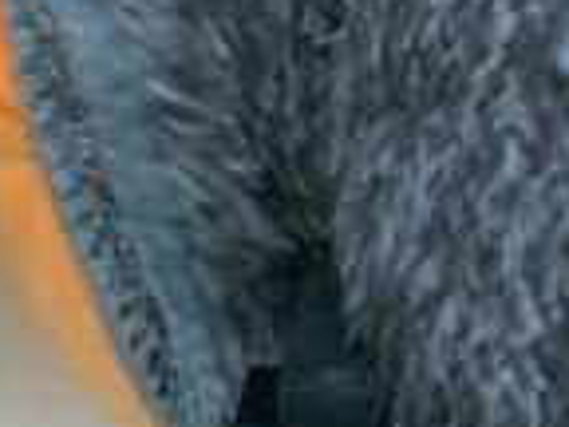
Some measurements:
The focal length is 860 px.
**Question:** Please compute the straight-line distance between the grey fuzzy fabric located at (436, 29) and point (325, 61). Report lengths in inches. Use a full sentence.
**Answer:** In the real scene, the grey fuzzy fabric located at (436, 29) and point (325, 61) are separated by 0.6 inches, point to point.

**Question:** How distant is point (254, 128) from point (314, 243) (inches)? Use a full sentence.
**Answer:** The vector from point (314, 243) to point (254, 128) has a length of 0.5 inches.

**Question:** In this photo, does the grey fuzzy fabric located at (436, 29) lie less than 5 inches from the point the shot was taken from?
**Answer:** Yes.

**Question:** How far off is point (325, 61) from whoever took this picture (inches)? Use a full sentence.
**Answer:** From the viewpoint of this photo, point (325, 61) is 3.4 inches away.

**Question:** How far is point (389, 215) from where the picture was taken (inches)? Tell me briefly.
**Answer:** The distance from the camera to point (389, 215) is 3.0 inches.

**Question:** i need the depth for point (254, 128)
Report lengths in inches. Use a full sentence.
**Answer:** Relative to the camera, point (254, 128) sits at a depth of 3.4 inches.

